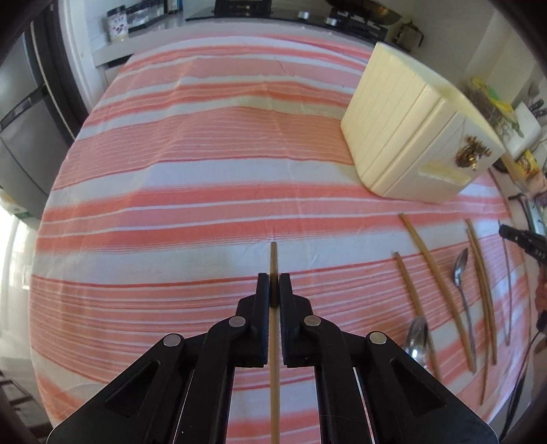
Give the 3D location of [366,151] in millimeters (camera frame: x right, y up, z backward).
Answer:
(95, 75, -188)

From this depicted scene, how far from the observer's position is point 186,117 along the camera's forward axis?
206 millimetres

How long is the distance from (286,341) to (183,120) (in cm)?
23.7

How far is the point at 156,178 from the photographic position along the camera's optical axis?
16.7 cm

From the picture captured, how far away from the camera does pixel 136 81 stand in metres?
0.25

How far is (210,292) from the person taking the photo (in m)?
0.14

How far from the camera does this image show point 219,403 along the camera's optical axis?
0.127 ft

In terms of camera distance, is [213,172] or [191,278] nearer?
[191,278]

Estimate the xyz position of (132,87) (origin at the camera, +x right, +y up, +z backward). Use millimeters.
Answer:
(-234, 233, -238)

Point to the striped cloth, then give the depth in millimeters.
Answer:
(191,191), 167 millimeters

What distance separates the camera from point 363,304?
0.15 metres

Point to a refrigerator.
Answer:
[24,136]

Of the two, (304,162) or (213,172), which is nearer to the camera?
(213,172)

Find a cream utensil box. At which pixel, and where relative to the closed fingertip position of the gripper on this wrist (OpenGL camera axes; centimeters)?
[415,135], offset (11.3, 10.6, 0.4)

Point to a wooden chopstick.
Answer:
(273, 252)

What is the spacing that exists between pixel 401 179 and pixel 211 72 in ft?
1.01

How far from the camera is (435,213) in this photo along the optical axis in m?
0.20

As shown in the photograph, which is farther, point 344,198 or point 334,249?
point 344,198

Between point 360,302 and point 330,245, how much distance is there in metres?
0.05

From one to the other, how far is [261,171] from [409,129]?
0.438ft

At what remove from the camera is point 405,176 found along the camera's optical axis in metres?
0.16
